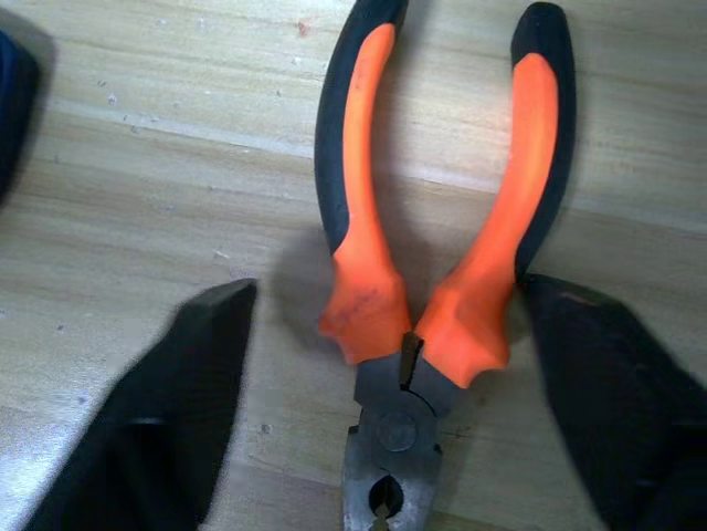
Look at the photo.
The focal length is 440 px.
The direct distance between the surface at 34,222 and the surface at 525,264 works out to 0.124 meters.
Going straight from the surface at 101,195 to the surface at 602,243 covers 0.130 meters.
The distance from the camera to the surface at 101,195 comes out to 0.116 meters.
